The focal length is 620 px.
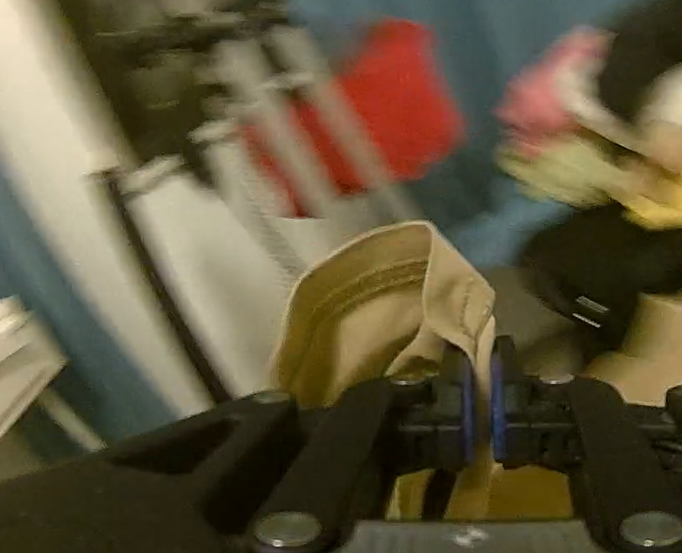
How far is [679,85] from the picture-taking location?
0.692 meters

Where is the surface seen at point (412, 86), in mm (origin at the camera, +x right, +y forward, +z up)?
(96, 845, 266)

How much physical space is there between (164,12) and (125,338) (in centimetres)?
117.6

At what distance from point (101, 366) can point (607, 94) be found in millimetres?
1466

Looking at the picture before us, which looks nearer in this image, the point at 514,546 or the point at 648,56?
the point at 514,546

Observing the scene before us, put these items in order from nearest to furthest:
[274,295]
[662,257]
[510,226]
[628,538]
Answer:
1. [628,538]
2. [662,257]
3. [510,226]
4. [274,295]

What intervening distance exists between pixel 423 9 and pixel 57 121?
1.014 m

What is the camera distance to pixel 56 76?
4.775 ft

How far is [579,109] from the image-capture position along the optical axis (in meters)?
0.852

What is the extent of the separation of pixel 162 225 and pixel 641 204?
3.762 ft

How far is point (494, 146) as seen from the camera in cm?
112.3

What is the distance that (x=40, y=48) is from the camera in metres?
1.434

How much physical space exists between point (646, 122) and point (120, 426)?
157.4 centimetres

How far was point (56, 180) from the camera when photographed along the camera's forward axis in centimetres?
156.7

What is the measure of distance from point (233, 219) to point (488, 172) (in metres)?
0.639

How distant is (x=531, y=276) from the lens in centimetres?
88.0

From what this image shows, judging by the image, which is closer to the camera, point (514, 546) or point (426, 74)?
point (514, 546)

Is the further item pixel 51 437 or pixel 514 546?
pixel 51 437

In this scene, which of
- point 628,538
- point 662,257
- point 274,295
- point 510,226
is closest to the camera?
point 628,538

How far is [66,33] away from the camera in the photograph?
4.724ft

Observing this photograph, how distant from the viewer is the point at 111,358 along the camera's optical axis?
1.667 meters

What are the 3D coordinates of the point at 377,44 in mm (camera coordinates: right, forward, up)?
(46, 854, 332)

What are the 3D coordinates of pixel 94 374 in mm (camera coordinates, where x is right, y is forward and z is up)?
(-709, 1668, -285)
